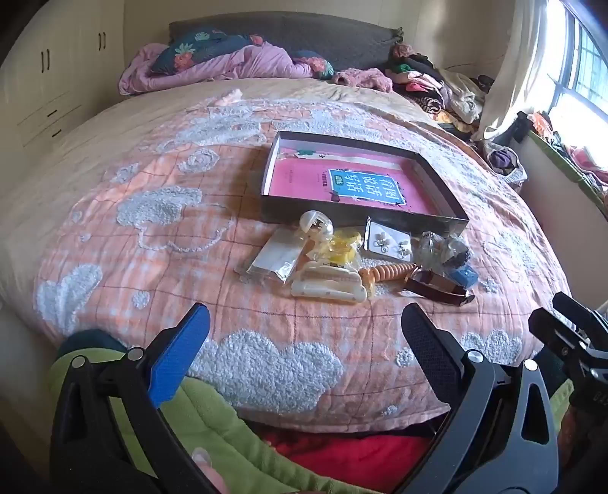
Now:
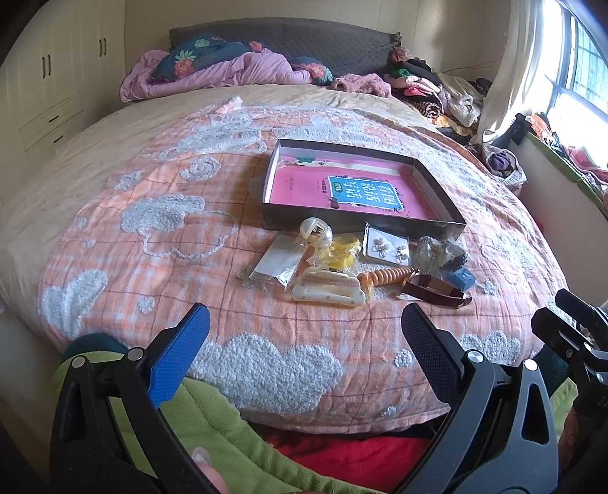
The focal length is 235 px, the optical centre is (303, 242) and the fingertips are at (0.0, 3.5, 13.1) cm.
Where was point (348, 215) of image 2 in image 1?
[349, 209]
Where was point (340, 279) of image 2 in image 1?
[341, 275]
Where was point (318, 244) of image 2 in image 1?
[318, 238]
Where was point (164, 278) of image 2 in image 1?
[159, 272]
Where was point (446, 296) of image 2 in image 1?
[448, 294]
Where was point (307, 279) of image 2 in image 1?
[307, 274]
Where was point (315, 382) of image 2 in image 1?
[314, 380]
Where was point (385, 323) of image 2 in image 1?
[387, 320]
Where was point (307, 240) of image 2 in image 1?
[307, 234]
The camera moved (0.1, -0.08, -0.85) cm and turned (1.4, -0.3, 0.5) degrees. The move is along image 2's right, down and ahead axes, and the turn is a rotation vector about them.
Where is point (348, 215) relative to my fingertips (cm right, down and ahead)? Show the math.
Same point in image 1: (349, 209)
Lens distortion: small
Without the rotation = (349, 209) rotated by (-1.4, 0.3, -0.5) degrees = (350, 214)
Parallax in x = 350 - 348 = 2 px, too small to triangulate
Estimated depth: about 28.0 cm
Right of the camera = (x - centre x) * depth / focal length = (348 - 303) * 28.0 / 235 = 5.4 cm
Down from the camera = (y - centre y) * depth / focal length = (215 - 242) * 28.0 / 235 = -3.2 cm
From the fingertips = (right, down, depth) - fingertips = (5.4, -3.2, 28.0) - (0.0, 3.5, 13.1) = (5.4, -6.7, 14.9) cm
If I closed now, would that point be between the fingertips? no
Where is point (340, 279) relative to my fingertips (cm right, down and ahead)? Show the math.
Same point in image 1: (341, 275)
Lens distortion: small
Without the rotation = (341, 275) rotated by (-1.4, 0.3, -0.5) degrees = (343, 281)
Parallax in x = 343 - 340 = 3 px, too small to triangulate
Estimated depth: about 22.8 cm
Right of the camera: about 3.7 cm
Down from the camera: about 3.7 cm
From the fingertips = (right, down, depth) - fingertips = (3.7, 3.7, 22.8) - (0.0, 3.5, 13.1) = (3.7, 0.2, 9.7) cm
If I closed now, would that point be between the fingertips? no
